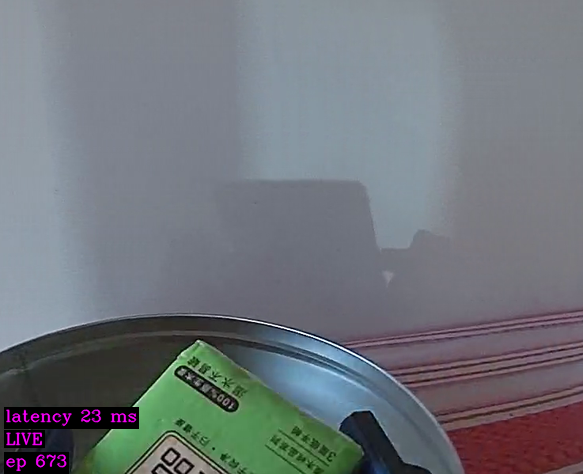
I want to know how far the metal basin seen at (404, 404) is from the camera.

22.1 centimeters

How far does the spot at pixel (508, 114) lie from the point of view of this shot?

34.5 centimeters

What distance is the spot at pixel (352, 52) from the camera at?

31.3 centimeters

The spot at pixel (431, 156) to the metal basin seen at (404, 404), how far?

19.1 centimeters

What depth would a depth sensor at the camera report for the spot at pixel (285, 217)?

34.2 centimeters

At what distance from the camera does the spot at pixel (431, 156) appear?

34.5 centimeters

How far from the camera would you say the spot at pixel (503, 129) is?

34.7 centimeters

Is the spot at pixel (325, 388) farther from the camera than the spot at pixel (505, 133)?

no

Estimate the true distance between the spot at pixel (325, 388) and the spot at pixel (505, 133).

23.9 centimeters

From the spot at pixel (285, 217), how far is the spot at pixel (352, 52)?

12.4 centimeters

